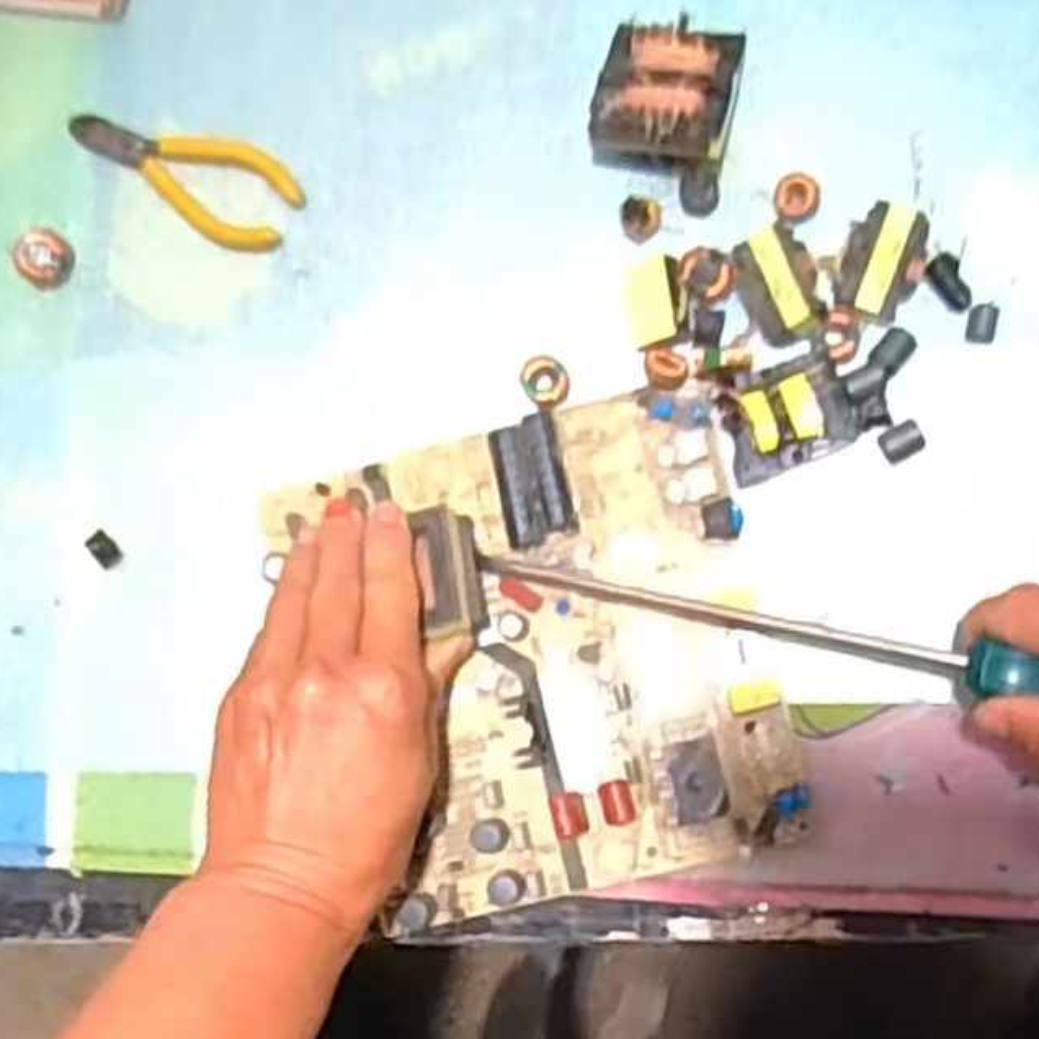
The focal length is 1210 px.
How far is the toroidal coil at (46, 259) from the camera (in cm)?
50.7
